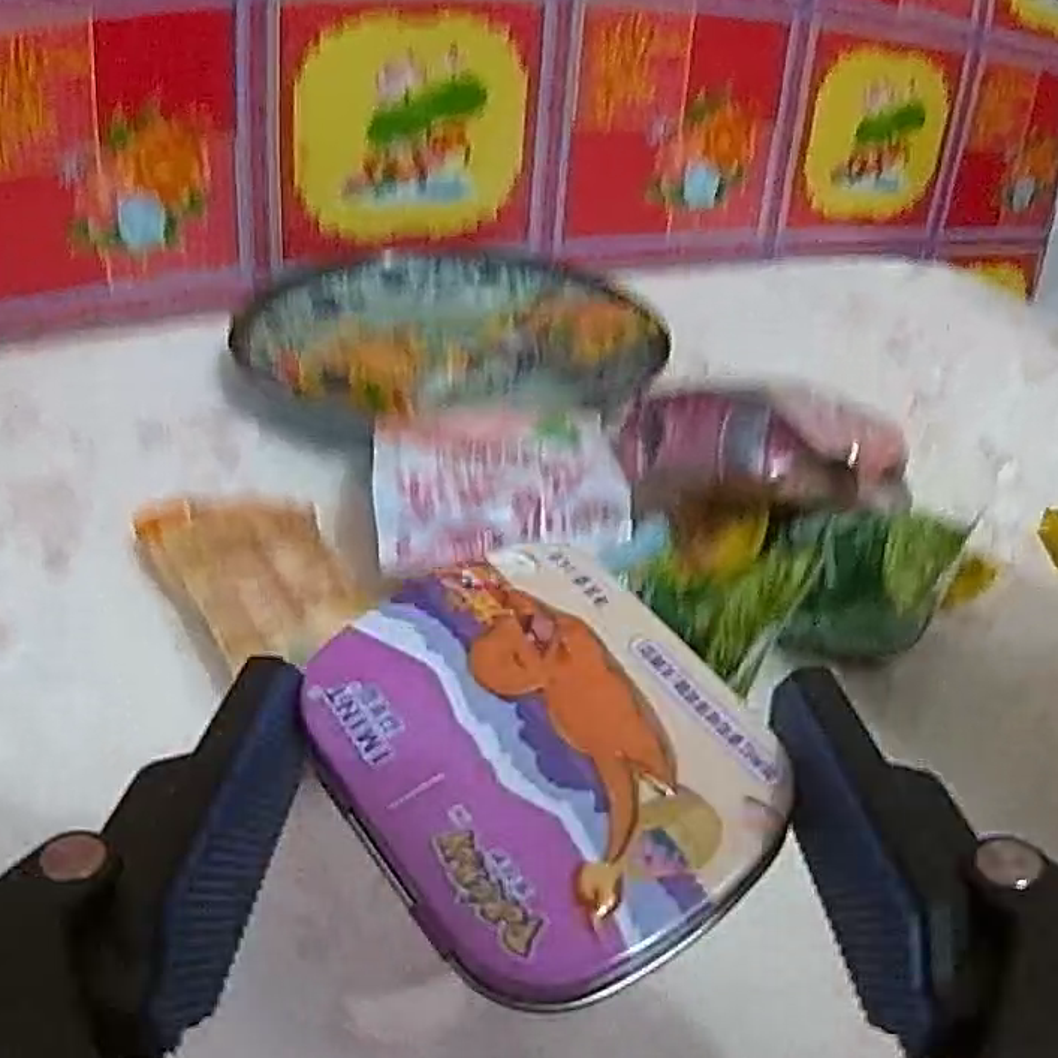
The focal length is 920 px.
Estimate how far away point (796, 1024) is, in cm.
14.2
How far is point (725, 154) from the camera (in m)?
0.49
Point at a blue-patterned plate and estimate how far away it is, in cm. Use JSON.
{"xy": [383, 353], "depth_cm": 31.5}
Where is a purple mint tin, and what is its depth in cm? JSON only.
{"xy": [557, 786], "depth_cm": 10.0}
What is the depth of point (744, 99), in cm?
47.2
